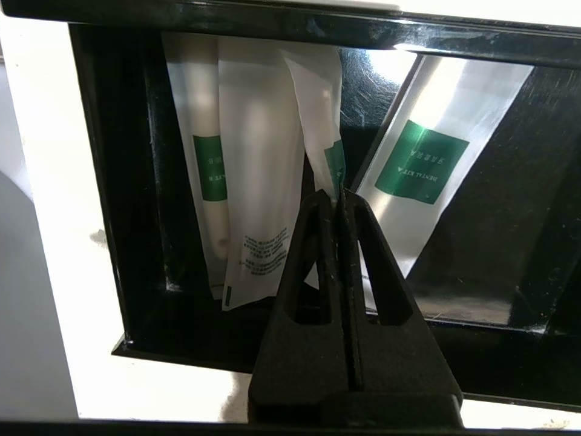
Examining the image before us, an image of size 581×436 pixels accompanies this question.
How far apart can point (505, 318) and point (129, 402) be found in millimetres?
235

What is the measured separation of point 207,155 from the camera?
0.508 ft

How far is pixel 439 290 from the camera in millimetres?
192

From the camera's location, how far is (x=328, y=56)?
120 mm

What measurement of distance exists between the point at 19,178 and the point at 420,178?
1.595ft

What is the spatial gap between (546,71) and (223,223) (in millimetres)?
138

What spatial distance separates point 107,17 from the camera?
101mm

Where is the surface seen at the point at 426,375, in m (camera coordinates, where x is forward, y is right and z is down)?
(0.073, 0.026, 0.030)

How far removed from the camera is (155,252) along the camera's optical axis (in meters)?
0.183

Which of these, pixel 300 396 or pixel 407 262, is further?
pixel 407 262

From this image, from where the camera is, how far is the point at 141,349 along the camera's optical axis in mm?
170

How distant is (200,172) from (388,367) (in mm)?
113

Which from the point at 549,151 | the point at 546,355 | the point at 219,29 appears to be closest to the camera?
the point at 219,29

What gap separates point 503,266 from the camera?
7.11 inches

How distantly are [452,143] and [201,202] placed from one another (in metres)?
0.104

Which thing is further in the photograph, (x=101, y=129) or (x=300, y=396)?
(x=101, y=129)

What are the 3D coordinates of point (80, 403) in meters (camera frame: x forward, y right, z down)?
(0.264, -0.141, 0.125)

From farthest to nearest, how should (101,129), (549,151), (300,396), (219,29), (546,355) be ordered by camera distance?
(546,355)
(549,151)
(101,129)
(219,29)
(300,396)

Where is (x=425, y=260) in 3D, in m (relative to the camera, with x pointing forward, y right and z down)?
(0.184, 0.064, 0.020)

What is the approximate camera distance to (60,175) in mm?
194

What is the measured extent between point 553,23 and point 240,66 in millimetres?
89

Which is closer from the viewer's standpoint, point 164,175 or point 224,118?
point 224,118

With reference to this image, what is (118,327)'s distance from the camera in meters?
0.230
